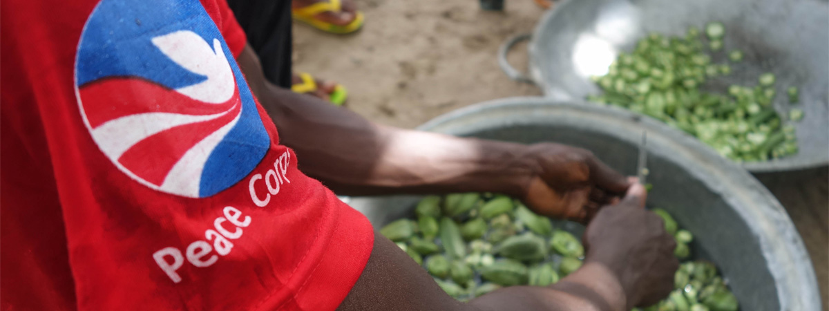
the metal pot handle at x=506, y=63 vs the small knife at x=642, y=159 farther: The metal pot handle
